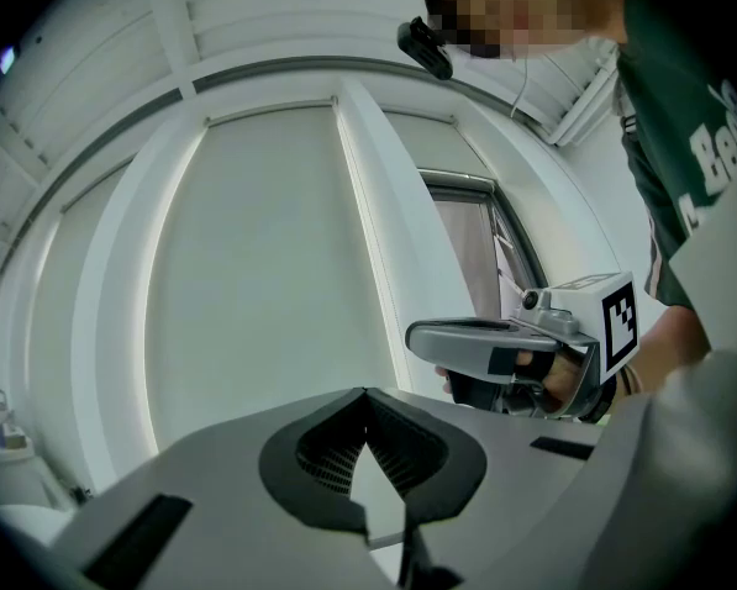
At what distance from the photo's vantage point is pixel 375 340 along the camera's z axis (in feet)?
1.569

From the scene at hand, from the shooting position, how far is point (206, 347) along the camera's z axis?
40.5 centimetres

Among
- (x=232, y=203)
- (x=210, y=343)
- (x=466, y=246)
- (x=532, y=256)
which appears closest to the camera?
(x=210, y=343)

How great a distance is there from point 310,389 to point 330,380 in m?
0.055

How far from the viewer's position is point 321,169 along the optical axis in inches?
24.62

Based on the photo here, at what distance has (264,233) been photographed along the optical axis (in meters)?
0.522

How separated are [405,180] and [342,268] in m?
0.282

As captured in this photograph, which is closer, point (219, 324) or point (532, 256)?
point (219, 324)

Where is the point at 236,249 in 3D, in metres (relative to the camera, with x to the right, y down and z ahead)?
(-0.407, -0.142, 0.495)

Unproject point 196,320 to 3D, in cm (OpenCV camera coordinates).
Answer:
(-49.6, 7.2, 41.9)

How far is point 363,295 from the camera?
1.663 ft

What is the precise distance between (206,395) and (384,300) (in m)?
0.563

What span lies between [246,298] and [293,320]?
6.07 inches

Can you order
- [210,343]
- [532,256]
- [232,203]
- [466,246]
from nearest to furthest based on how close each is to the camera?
[210,343], [232,203], [532,256], [466,246]

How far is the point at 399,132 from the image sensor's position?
2.664ft

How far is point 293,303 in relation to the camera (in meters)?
0.475

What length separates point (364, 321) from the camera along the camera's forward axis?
0.488 m

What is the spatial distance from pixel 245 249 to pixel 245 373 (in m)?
0.361

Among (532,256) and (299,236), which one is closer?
(299,236)

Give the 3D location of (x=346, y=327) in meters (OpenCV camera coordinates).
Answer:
(-0.057, 0.085, 0.477)

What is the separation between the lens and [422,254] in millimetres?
357

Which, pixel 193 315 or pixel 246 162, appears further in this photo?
pixel 246 162

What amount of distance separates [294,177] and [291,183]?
0.114ft
